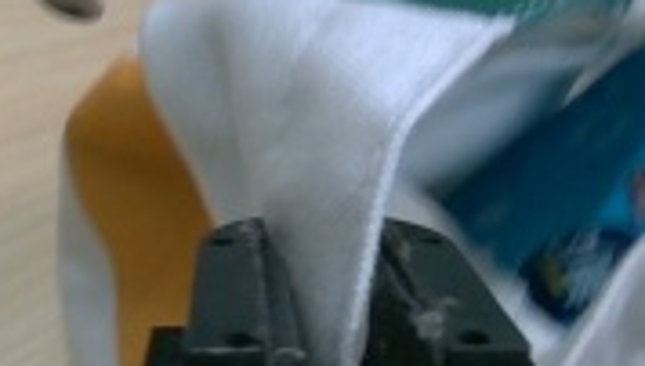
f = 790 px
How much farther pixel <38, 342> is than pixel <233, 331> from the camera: 26 cm.
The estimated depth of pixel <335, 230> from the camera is 10 cm.
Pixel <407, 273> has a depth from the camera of 9 cm.
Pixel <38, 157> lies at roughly 42 cm from the camera.
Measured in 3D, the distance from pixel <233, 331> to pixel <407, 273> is 2 cm.
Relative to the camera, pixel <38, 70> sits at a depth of 48 cm.
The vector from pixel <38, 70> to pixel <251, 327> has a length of 44 cm.
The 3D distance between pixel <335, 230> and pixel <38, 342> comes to 28 cm.
